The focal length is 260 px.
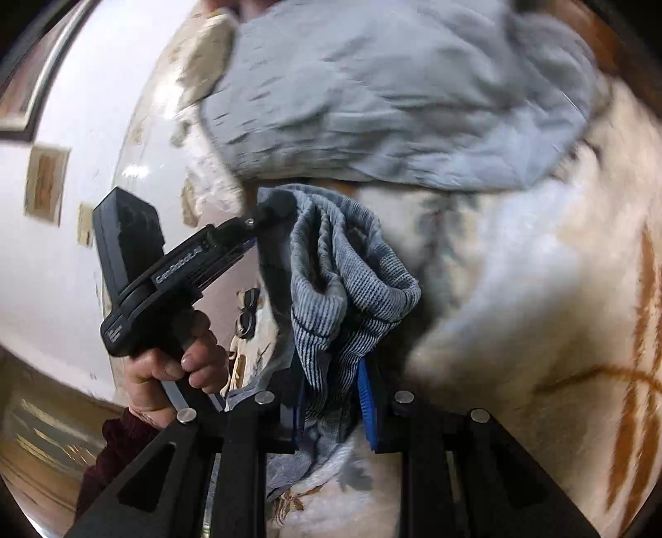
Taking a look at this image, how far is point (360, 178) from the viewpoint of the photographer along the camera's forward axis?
223mm

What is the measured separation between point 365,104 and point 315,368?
0.493ft

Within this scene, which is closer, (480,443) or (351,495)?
(480,443)

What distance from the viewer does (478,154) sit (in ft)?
0.373

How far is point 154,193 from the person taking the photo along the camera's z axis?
65.5cm

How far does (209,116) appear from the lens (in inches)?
12.87

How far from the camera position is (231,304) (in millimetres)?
590

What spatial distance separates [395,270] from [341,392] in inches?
2.57

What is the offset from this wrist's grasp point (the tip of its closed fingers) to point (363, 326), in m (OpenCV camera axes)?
(0.013, -0.019, -0.026)

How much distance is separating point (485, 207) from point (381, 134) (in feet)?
0.260

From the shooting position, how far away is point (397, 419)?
0.070 meters

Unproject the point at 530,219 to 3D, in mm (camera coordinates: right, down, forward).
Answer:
(92, -29, 87)

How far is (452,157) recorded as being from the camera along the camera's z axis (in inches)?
5.09

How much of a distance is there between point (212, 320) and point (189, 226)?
1.186 feet

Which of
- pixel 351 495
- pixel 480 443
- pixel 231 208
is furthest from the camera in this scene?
pixel 231 208

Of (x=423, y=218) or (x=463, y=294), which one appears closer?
(x=463, y=294)

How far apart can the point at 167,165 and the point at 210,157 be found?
0.488 m

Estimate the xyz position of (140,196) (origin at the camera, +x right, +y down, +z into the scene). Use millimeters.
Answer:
(-640, -293, 641)

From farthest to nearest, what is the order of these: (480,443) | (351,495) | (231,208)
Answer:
1. (231,208)
2. (351,495)
3. (480,443)

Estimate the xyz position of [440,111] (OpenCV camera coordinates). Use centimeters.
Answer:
(6.1, -9.5, 10.7)

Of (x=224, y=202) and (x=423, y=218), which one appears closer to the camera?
(x=423, y=218)

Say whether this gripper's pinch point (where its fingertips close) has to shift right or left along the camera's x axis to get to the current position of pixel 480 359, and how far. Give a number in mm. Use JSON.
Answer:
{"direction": "right", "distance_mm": 65}

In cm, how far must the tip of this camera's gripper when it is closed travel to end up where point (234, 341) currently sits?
54.5

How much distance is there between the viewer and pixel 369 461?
130mm

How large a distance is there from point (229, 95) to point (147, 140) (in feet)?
1.777

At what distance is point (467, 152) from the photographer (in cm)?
12.0

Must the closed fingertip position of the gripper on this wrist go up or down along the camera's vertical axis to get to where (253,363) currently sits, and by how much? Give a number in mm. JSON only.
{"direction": "down", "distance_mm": 108}
